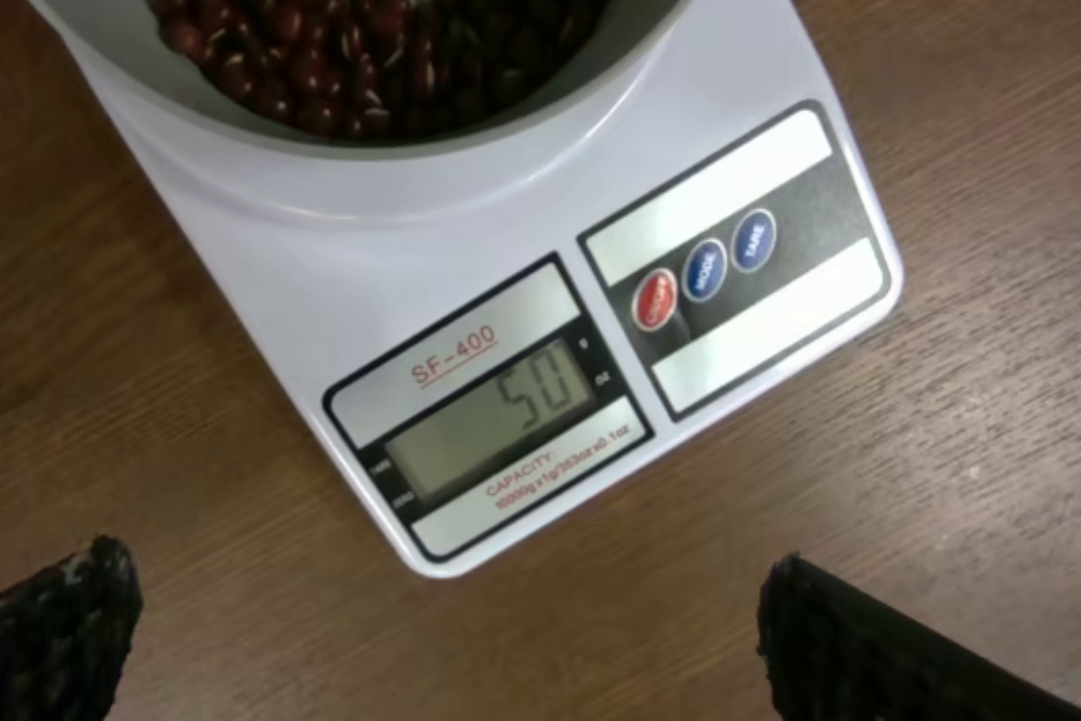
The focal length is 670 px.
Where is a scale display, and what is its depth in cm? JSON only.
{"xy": [531, 396], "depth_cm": 16.9}
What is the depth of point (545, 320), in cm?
16.5
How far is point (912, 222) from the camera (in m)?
0.188
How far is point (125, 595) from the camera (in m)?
0.092
